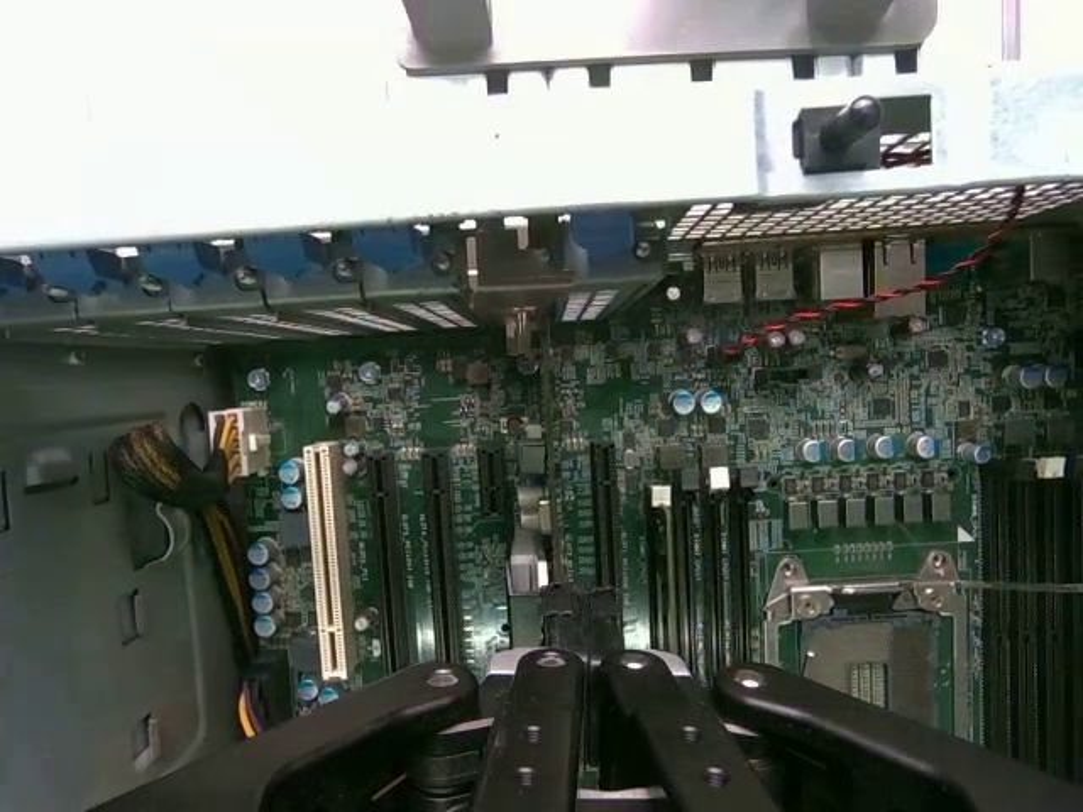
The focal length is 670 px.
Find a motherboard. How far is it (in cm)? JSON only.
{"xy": [769, 498], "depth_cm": 24.8}
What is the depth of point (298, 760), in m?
0.082
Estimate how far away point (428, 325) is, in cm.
21.5
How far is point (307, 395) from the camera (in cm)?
24.9
